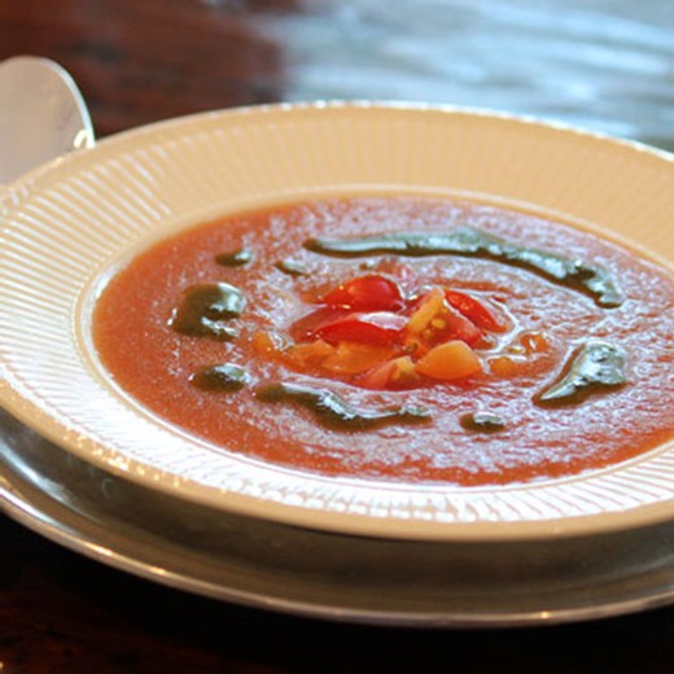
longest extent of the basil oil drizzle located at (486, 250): 0.081 m
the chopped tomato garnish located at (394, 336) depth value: 0.454 m
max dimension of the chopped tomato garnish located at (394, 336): 0.057 m
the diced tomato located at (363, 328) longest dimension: 0.021 m
